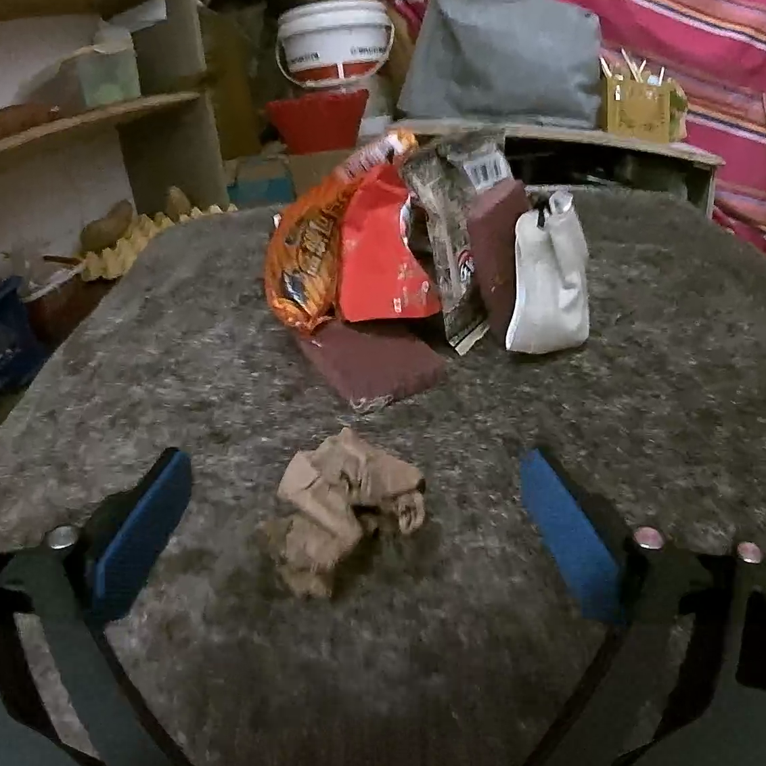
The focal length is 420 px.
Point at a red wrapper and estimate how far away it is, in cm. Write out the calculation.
Pixel: (381, 264)
Opposite edges: (359, 186), (393, 319)
Size in pixels = sqrt((393 - 359)^2 + (319 - 186)^2) = 137 px
Physical size: about 7.5 cm
Depth = focal length * physical size / size in pixels = 420 * 7.5 / 137 = 23.0 cm
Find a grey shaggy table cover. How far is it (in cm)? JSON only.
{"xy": [659, 447], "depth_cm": 15.1}
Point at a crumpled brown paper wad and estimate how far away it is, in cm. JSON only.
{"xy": [344, 511], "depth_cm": 13.0}
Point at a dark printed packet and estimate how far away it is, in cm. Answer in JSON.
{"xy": [456, 231], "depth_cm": 21.1}
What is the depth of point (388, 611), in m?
0.12
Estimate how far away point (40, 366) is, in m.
0.43
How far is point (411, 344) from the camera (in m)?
0.23
